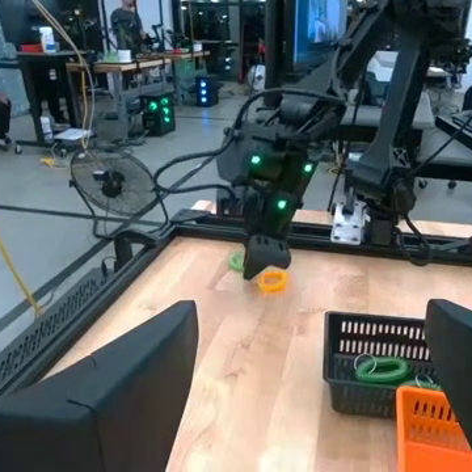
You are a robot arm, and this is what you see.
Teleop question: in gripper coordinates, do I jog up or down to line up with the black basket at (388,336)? Down.
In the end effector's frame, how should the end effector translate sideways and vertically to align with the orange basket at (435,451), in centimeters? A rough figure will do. 14 cm to the right, 26 cm down.
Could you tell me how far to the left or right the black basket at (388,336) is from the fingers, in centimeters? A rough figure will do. 13 cm to the right.
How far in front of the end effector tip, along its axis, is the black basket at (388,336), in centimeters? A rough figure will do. 32 cm.
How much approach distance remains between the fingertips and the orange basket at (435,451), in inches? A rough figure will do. 8 in.
